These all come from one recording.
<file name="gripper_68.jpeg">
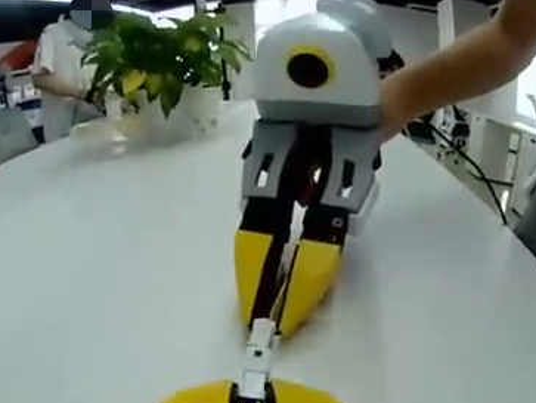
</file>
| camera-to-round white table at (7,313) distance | 0.159 metres |
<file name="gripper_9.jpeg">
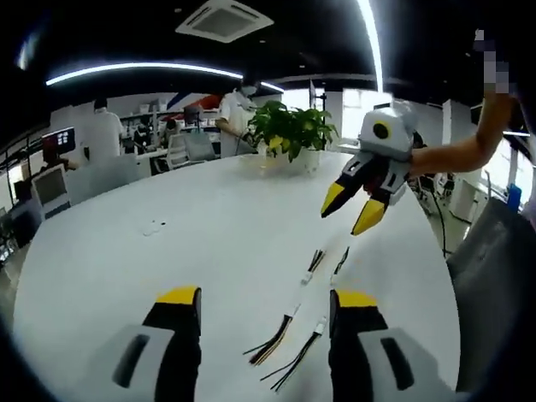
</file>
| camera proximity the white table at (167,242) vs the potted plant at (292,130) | the white table |
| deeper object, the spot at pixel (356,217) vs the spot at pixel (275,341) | the spot at pixel (356,217) |
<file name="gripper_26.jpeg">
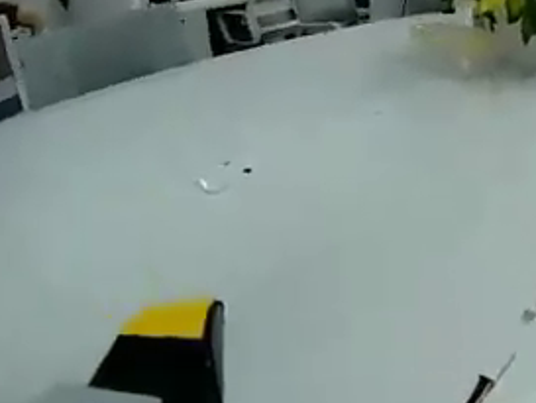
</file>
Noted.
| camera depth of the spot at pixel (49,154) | 0.611 metres |
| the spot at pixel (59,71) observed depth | 0.908 metres |
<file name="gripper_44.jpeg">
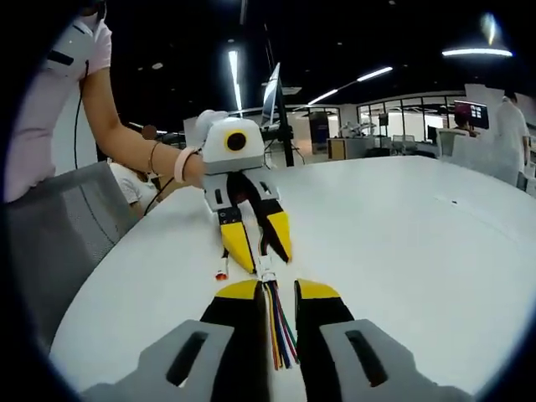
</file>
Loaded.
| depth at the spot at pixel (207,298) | 0.123 metres |
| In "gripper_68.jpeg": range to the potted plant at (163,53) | 0.550 metres |
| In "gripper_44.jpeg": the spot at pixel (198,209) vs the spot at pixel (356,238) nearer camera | the spot at pixel (356,238) |
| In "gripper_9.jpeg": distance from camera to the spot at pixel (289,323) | 0.163 metres |
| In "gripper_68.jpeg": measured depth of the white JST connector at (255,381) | 0.106 metres |
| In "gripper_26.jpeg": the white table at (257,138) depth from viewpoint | 0.547 metres |
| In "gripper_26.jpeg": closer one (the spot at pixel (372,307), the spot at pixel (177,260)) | the spot at pixel (372,307) |
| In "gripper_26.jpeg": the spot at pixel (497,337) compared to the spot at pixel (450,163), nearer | the spot at pixel (497,337) |
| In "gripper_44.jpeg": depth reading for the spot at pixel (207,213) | 0.304 metres |
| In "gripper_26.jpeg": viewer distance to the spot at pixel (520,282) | 0.252 metres |
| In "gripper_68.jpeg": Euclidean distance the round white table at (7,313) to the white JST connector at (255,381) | 0.195 metres |
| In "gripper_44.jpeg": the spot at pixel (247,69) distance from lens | 3.161 metres |
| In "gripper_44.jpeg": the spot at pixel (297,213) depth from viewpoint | 0.261 metres |
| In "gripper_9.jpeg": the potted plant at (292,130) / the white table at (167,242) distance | 0.563 metres |
